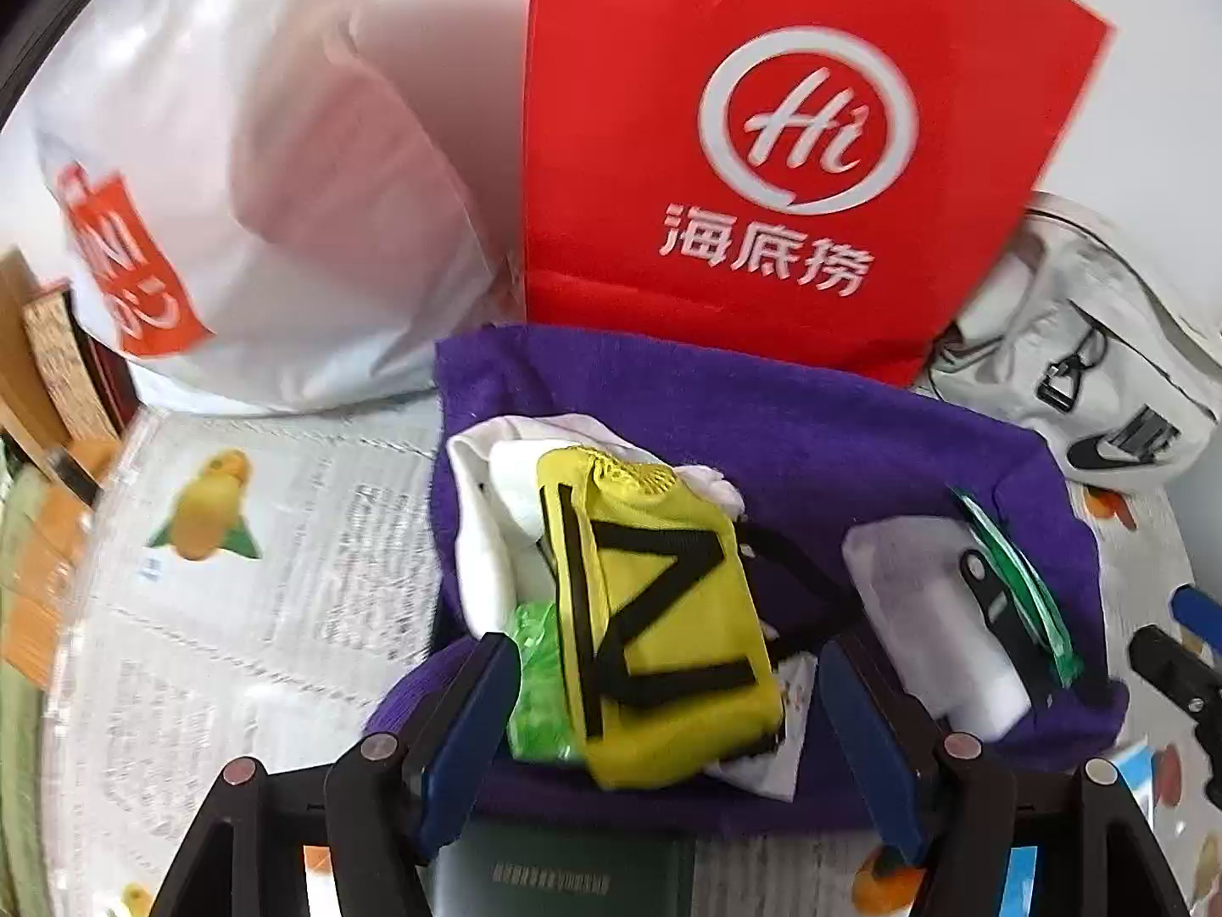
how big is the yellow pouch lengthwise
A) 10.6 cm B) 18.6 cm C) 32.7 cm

A) 10.6 cm

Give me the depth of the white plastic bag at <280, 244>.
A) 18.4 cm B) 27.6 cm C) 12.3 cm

C) 12.3 cm

